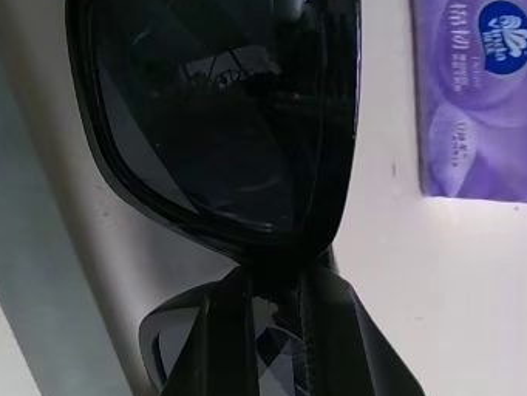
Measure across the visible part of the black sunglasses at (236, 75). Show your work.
Real size: about 5.7 cm
Edges: (73, 75), (357, 75)
Size in pixels = 357 - 73 = 284 px
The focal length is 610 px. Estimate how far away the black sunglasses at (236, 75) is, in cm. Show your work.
Depth = focal length * real size / size in pixels = 610 * 5.7 / 284 = 12.2 cm
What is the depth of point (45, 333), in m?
0.165
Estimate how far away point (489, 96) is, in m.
0.224
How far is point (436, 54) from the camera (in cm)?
23.9
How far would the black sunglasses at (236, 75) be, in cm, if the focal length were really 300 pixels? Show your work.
Depth = focal length * real size / size in pixels = 300 * 5.7 / 284 = 6.0 cm
